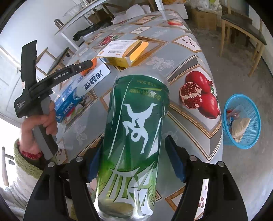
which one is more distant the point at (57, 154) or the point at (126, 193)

the point at (57, 154)

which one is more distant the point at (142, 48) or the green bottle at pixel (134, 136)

the point at (142, 48)

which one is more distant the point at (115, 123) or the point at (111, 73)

the point at (111, 73)

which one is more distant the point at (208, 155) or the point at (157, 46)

the point at (157, 46)

